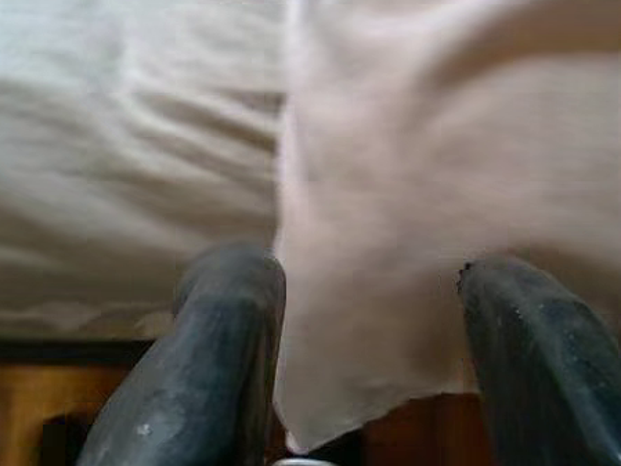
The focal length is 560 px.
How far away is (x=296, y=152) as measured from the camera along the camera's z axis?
169mm

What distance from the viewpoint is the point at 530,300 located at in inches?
3.00

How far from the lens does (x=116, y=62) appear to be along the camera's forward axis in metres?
0.221

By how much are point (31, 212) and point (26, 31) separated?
71 mm

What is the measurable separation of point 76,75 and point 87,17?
0.024 meters

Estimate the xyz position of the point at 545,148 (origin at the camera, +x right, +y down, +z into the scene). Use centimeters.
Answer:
(4.3, -1.5, 9.9)

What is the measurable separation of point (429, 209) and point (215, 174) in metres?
0.120

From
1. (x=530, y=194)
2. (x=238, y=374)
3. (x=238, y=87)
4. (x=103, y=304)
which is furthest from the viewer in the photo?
(x=103, y=304)

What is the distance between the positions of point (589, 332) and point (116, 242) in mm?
203

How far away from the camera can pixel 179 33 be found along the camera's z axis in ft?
0.720

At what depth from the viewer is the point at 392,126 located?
0.394ft

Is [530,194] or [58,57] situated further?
[58,57]

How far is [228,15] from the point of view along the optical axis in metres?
0.218

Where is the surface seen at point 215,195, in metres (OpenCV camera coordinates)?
(-0.037, -0.014, 0.220)

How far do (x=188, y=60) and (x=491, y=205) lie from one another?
0.148m

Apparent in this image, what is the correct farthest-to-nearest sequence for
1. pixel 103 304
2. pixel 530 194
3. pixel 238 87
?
pixel 103 304, pixel 238 87, pixel 530 194

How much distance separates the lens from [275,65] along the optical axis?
0.694 feet

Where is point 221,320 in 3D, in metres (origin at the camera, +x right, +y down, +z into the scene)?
(-0.010, 0.010, 0.067)

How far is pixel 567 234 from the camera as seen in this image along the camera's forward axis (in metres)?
0.104

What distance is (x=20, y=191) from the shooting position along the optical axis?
229 millimetres

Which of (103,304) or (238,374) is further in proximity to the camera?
(103,304)

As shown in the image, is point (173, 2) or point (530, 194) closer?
point (530, 194)

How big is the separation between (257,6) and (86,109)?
0.253 ft
